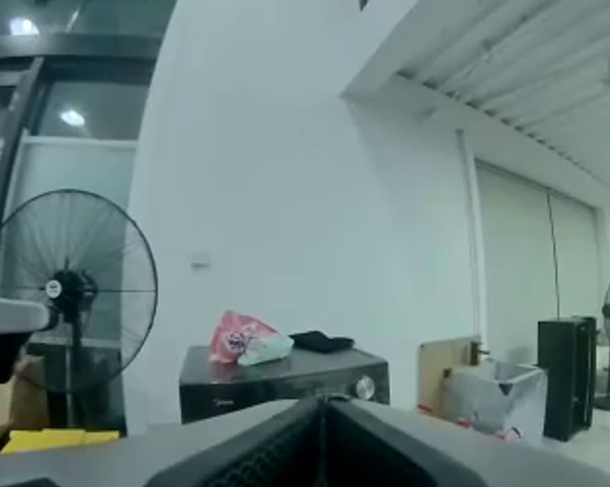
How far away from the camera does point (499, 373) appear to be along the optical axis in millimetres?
1833

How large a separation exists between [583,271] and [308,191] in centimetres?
446.4

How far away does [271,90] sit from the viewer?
1.760 m

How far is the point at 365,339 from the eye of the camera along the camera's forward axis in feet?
5.646

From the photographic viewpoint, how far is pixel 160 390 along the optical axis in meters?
1.318

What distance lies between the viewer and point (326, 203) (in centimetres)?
177.2

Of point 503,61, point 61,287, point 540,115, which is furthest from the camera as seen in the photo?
point 540,115

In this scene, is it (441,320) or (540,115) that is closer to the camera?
(441,320)

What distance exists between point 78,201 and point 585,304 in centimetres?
585.8

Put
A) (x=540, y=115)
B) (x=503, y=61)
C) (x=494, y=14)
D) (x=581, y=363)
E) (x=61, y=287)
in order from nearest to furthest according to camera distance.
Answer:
(x=61, y=287) < (x=494, y=14) < (x=503, y=61) < (x=581, y=363) < (x=540, y=115)

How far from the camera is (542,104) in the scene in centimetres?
202.7

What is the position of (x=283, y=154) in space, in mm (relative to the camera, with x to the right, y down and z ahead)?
(-131, -526, 1723)

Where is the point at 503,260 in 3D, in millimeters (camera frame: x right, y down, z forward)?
(1988, 162, 2591)

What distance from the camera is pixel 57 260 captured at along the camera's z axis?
4.823ft

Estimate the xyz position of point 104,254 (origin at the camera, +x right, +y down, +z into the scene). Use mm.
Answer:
(-1158, 57, 1553)

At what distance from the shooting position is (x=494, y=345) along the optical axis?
2379 millimetres

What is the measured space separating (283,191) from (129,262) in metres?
0.900

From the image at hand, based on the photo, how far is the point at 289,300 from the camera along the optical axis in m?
1.611

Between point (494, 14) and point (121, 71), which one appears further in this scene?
point (121, 71)

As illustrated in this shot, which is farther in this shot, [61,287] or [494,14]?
[494,14]

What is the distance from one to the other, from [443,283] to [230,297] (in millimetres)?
1468

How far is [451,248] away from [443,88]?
4.283ft

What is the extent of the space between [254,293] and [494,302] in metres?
2.267
